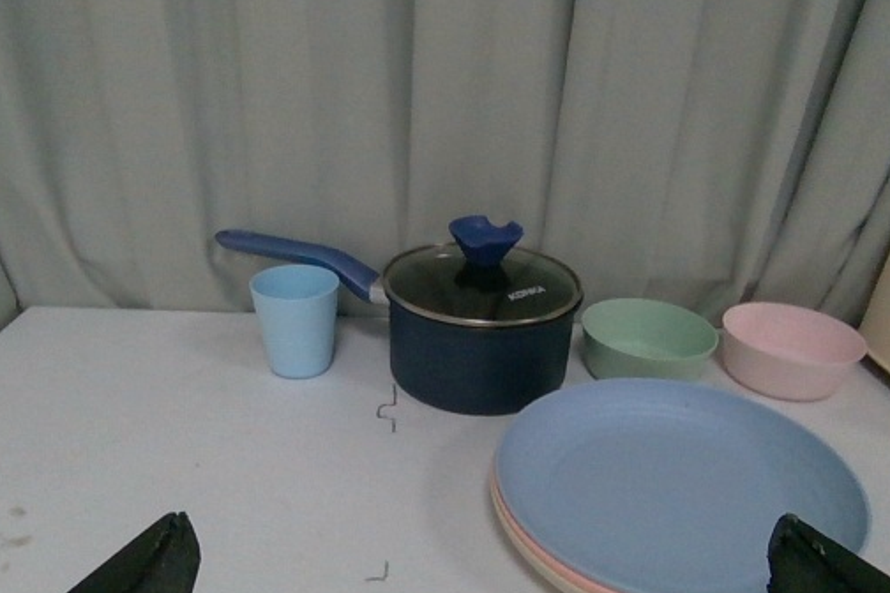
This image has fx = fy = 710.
the light blue cup width, estimated: 63 mm
distance camera to the green bowl: 680 mm
est. length of the light blue cup: 102 mm
the light blue cup z distance from camera: 636 mm
